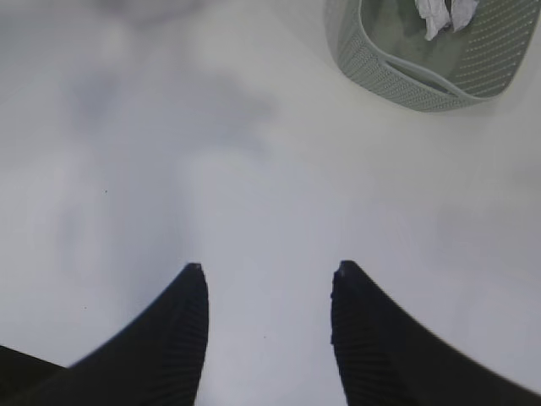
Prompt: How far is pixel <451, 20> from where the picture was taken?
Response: 42.7 centimetres.

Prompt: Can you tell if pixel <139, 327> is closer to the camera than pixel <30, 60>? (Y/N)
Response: Y.

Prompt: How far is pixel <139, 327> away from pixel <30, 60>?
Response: 37.3 centimetres.

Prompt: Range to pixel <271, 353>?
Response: 38.4 centimetres.

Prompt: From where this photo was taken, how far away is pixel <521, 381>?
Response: 42.7 centimetres.

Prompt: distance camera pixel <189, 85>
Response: 39.6 centimetres.

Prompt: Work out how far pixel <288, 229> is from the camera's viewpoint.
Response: 39.8 centimetres.

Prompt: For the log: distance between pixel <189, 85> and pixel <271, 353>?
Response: 26.2 centimetres.

